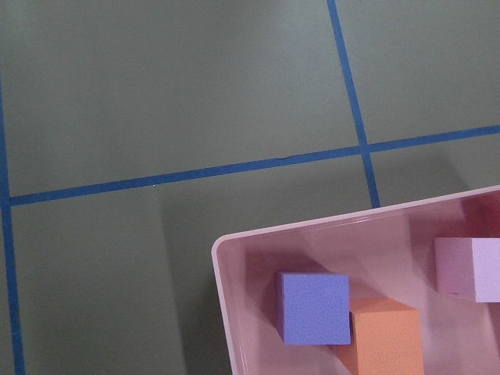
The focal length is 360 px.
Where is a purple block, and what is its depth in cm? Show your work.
Position in the image: (313, 300)
Edges: (313, 273), (313, 344)
Span in the image = 344 - 273 = 71 px
True span ≈ 6.3 cm
Distance = focal length × true span / span in the image = 360 × 6.3 / 71 = 31.9 cm
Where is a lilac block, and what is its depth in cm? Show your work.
Position in the image: (467, 262)
Edges: (467, 238), (467, 298)
Span in the image = 298 - 238 = 60 px
True span ≈ 5.9 cm
Distance = focal length × true span / span in the image = 360 × 5.9 / 60 = 35.4 cm
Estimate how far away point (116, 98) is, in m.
0.414
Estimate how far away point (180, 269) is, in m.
0.395
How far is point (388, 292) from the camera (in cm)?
40.2
